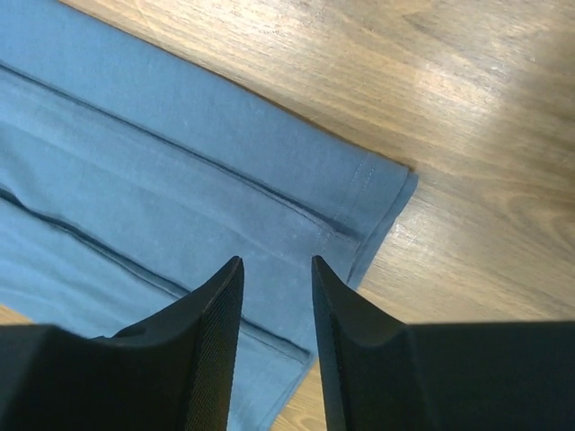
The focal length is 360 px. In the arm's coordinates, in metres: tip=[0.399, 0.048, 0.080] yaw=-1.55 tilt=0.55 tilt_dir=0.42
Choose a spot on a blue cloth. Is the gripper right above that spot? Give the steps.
Blue cloth: at (148, 171)
Spot straight below the gripper: (305, 213)
Gap right in the picture ≈ -0.099 m
Gap up in the picture ≈ 0.021 m
Picture right, in the arm's axes = (cos(yaw), sin(yaw)) = (cos(-1.55), sin(-1.55)) = (0.021, -1.000)
Picture up, in the arm's axes = (-sin(yaw), cos(yaw)) = (1.000, 0.021)
Move = gap right * picture right + gap up * picture up = -0.099 * (0.021, -1.000) + 0.021 * (1.000, 0.021) = (0.019, 0.099) m
New position = tip + move = (0.399, 0.048) + (0.019, 0.099) = (0.418, 0.147) m
Distance to move = sqrt(0.019^2 + 0.099^2) = 0.101 m
Lined up (within 0.02 m)? 0.101 >= 0.02, so no
